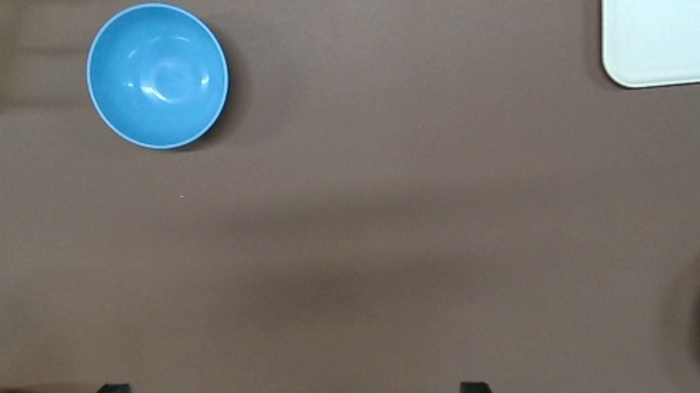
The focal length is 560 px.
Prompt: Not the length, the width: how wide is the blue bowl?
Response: 13.6 cm

